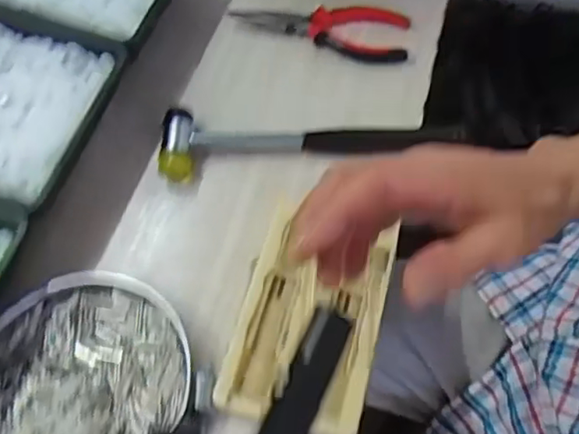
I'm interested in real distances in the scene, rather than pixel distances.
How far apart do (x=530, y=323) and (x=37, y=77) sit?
423mm

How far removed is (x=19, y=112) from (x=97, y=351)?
0.18 meters

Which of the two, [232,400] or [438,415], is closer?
[232,400]

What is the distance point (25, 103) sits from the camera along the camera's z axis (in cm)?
44.2

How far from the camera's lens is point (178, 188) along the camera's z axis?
1.506 feet

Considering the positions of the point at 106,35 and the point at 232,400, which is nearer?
the point at 232,400

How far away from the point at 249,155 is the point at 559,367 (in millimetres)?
279

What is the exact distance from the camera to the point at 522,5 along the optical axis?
0.73m

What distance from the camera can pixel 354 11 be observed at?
518mm

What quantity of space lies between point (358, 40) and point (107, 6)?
20.9cm

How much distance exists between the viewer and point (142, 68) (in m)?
0.49

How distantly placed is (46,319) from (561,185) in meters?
0.33

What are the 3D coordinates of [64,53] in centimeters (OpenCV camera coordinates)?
(-16.6, -12.3, 44.8)

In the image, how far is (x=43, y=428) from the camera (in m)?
0.38

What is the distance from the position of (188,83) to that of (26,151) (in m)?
0.15

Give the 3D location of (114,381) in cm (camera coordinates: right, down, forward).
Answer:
(-10.9, 10.3, 39.2)

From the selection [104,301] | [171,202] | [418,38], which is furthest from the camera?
[418,38]

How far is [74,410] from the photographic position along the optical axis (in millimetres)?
380

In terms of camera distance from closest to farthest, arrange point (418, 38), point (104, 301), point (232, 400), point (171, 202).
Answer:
point (232, 400), point (104, 301), point (171, 202), point (418, 38)

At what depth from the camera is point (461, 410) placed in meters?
0.48

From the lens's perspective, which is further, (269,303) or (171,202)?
(171,202)

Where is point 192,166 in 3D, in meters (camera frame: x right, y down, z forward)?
(-0.074, -0.040, 0.461)

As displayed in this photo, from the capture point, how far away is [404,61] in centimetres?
49.7
